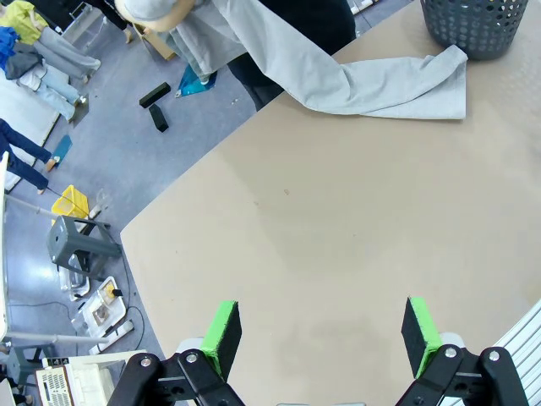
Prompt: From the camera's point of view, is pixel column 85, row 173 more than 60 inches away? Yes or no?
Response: yes

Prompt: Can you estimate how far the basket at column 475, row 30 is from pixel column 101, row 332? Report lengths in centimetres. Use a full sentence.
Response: The estimated distance from the basket at column 475, row 30 to pixel column 101, row 332 is 213.9 centimetres.

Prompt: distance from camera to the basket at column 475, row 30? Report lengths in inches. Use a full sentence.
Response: The basket at column 475, row 30 lies at roughly 14.6 inches from the camera.

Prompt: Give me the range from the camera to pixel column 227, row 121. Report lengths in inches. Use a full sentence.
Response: Seen from the camera, pixel column 227, row 121 lies at a depth of 69.0 inches.

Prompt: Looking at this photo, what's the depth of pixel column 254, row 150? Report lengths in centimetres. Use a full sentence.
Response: Relative to the camera, pixel column 254, row 150 sits at a depth of 56.8 centimetres.

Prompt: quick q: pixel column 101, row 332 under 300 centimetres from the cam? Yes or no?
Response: yes

